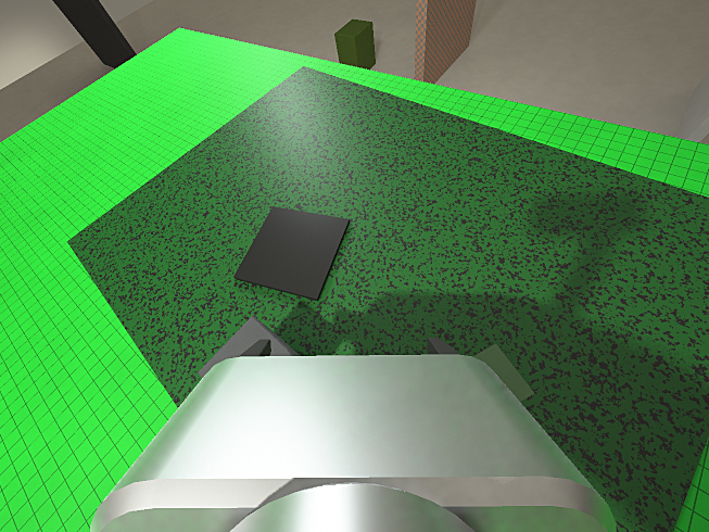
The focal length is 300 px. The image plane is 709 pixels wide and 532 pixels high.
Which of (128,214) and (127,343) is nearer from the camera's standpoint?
(127,343)

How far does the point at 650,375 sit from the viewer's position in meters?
0.191

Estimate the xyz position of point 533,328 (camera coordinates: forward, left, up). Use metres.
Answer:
(0.213, -0.124, -0.044)

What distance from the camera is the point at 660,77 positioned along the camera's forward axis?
5.040 feet

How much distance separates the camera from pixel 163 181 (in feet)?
1.162

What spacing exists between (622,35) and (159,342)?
2.655 m

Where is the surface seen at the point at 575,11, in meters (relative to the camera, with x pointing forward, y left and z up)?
(1.945, -1.410, 1.628)

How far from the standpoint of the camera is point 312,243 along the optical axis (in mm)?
271

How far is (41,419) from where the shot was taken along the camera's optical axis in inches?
9.07

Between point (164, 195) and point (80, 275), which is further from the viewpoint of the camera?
point (164, 195)

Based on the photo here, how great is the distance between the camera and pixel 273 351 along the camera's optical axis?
182mm

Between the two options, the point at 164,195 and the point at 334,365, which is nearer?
the point at 334,365

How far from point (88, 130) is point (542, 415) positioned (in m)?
0.655

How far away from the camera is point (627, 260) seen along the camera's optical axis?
0.228 meters

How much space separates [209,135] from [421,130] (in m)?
0.275

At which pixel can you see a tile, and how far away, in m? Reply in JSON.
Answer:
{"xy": [293, 252], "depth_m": 0.269}

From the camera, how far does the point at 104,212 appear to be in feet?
1.127
